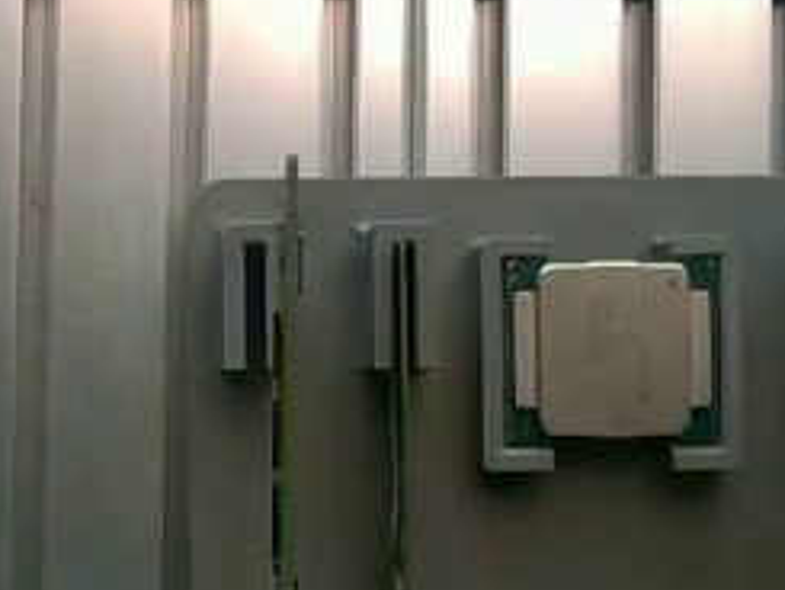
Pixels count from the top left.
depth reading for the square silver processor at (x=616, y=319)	31.2 centimetres
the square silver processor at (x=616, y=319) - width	3.7 centimetres
